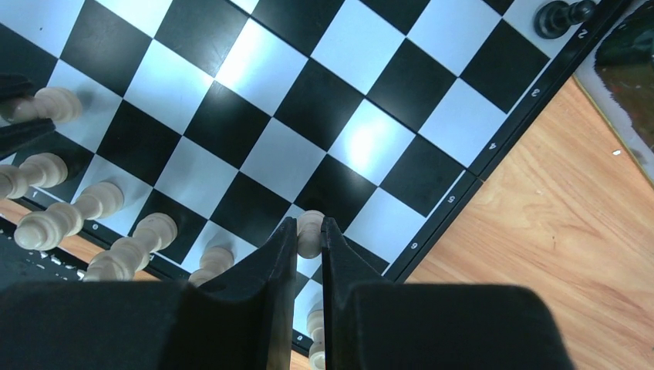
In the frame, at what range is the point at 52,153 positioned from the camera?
160 mm

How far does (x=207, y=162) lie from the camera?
16.4 cm

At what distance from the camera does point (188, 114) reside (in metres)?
0.157

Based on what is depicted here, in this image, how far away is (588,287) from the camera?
0.207m

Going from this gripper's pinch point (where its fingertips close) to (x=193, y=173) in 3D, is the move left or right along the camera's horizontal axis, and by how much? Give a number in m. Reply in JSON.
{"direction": "left", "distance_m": 0.059}

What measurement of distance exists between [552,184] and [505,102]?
0.216 ft

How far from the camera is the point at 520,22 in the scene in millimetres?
150

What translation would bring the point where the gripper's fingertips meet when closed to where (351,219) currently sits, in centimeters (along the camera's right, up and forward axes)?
(2.0, 0.0, 2.5)

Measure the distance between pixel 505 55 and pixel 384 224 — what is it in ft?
0.328

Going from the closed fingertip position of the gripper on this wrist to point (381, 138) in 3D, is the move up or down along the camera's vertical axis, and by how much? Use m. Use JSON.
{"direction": "up", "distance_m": 0.041}

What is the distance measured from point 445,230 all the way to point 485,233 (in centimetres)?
3.5

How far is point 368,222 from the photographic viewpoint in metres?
0.175

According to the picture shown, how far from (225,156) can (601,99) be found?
0.195 m

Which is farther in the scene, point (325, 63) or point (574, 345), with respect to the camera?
point (574, 345)

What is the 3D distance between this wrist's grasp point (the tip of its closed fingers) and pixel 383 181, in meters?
0.046

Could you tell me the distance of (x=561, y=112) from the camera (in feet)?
0.584

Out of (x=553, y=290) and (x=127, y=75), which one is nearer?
(x=127, y=75)

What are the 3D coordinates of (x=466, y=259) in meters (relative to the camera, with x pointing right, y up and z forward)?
(0.086, -0.046, 0.200)

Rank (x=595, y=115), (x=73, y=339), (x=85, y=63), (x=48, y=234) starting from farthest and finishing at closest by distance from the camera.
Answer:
(x=595, y=115), (x=85, y=63), (x=48, y=234), (x=73, y=339)

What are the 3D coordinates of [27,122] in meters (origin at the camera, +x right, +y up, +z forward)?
(-0.107, 0.022, 0.118)

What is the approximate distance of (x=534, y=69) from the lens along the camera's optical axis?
15.6 cm

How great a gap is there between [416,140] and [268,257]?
0.101 m

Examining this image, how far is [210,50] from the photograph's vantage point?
0.150 meters

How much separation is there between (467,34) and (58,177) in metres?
0.204

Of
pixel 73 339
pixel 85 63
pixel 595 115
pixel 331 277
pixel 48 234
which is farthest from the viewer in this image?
pixel 595 115

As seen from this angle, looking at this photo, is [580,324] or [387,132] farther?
[580,324]

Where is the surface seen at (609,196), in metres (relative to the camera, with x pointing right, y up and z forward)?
(0.167, -0.008, 0.191)
